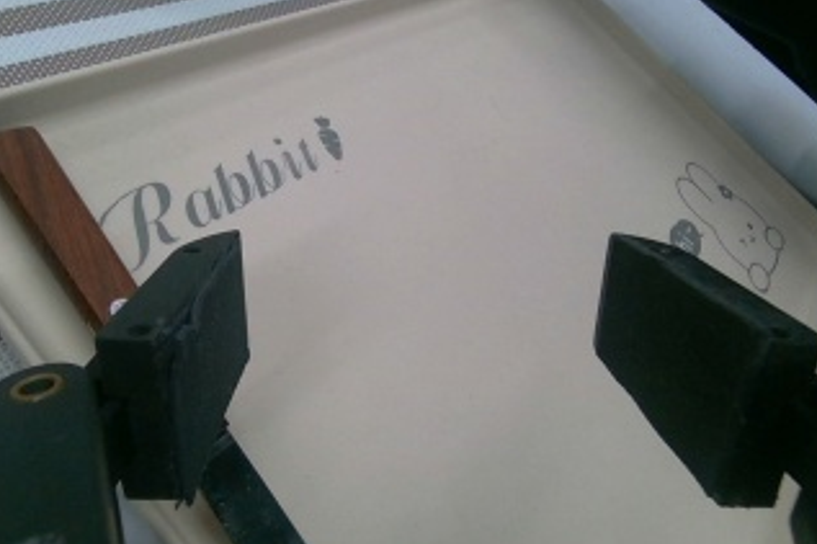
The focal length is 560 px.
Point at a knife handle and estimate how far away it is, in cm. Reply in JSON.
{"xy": [14, 153], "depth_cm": 14.5}
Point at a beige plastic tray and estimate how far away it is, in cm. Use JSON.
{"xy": [452, 444], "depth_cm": 16.8}
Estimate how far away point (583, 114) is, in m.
0.30
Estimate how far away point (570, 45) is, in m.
0.33
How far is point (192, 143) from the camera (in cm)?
18.3
